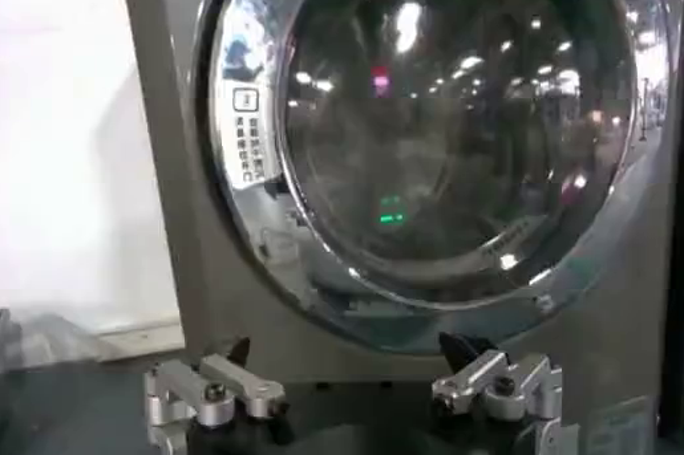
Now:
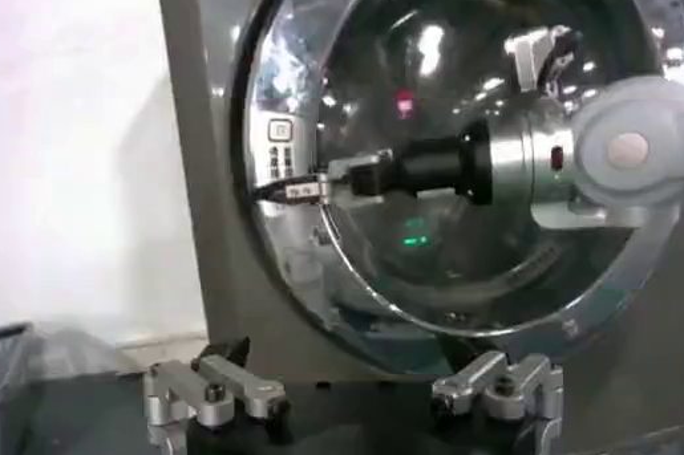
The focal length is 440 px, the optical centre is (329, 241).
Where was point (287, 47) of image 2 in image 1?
[252, 12]
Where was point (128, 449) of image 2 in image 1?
[109, 433]
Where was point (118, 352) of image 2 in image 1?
[98, 339]
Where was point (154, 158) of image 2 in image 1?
[131, 141]
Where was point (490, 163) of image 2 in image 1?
moved
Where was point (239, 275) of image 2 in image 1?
[211, 252]
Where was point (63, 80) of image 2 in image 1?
[33, 60]
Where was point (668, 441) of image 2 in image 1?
[637, 409]
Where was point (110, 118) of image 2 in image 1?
[85, 100]
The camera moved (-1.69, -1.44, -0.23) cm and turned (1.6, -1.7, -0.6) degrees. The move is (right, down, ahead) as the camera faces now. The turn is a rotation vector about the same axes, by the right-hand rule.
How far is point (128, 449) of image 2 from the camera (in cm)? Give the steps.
In image 1: (109, 433)
Lens distortion: small
With the camera's turn undone = (109, 433) rotated by (-1.6, 1.7, 0.6) degrees = (120, 443)
Shift in x = 120 - 128 = -8 px, too small to triangulate
Depth by eye ≈ 94.8 cm
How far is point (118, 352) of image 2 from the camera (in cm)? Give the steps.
In image 1: (98, 339)
Lens distortion: small
With the camera's turn undone = (98, 339) rotated by (-1.6, 1.7, 0.6) degrees = (112, 348)
Shift in x = 112 - 118 = -6 px, too small to triangulate
Depth by eye ≈ 132.4 cm
